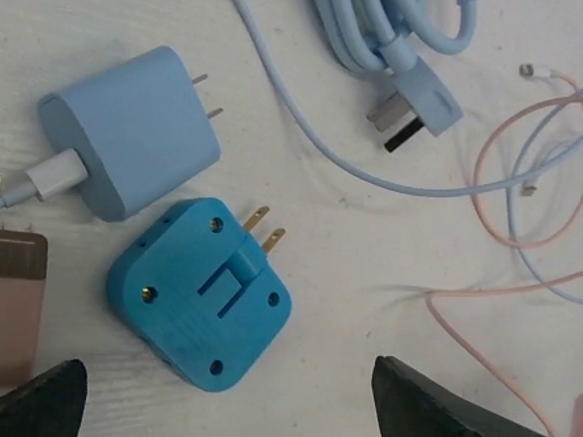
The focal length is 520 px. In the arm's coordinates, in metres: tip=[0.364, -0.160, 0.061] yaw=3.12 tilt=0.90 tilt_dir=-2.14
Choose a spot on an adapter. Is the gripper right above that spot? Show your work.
Adapter: at (195, 288)
Going straight down, the gripper lands at: (170, 338)
Gap right in the picture ≈ 0.010 m
Gap up in the picture ≈ 0.017 m
Picture right, in the arm's axes = (cos(yaw), sin(yaw)) = (cos(3.12), sin(3.12)) = (-1.000, 0.022)
Picture up, in the arm's axes = (-sin(yaw), cos(yaw)) = (-0.022, -1.000)
Move = gap right * picture right + gap up * picture up = 0.010 * (-1.000, 0.022) + 0.017 * (-0.022, -1.000) = (-0.010, -0.017) m
Target = tip + move = (0.364, -0.160) + (-0.010, -0.017) = (0.354, -0.177) m
Distance to move = sqrt((-0.010)^2 + (-0.017)^2) = 0.01972 m
Lined up (within 0.02 m)? 0.01972 < 0.02, so yes
